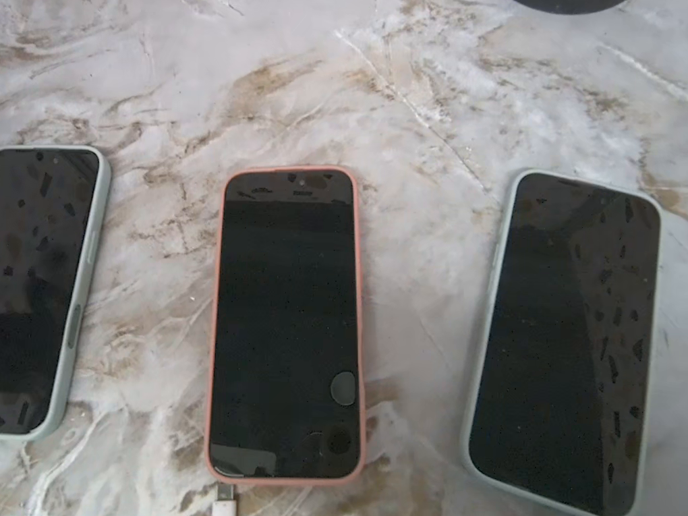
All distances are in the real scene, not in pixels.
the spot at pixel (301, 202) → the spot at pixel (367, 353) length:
3.2 inches
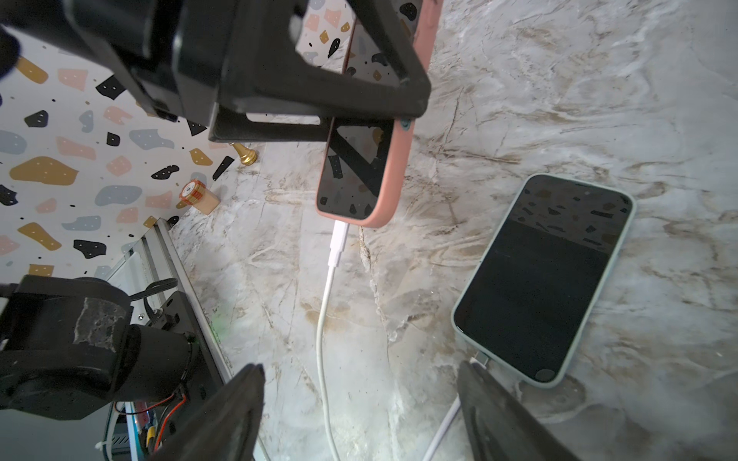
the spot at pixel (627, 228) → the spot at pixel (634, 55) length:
7.6 inches
